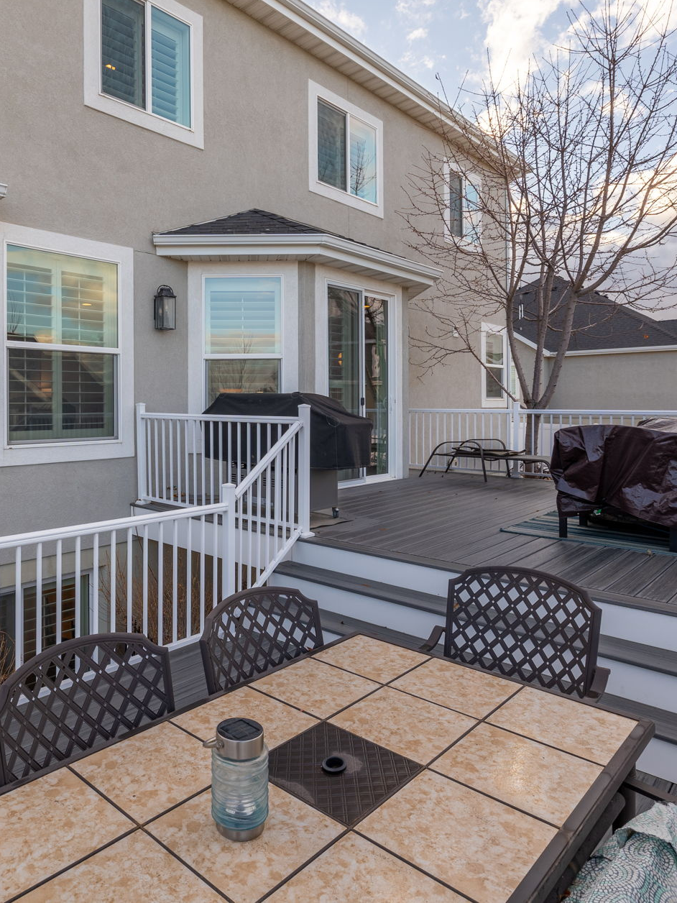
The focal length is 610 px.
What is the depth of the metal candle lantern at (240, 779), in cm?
120.4
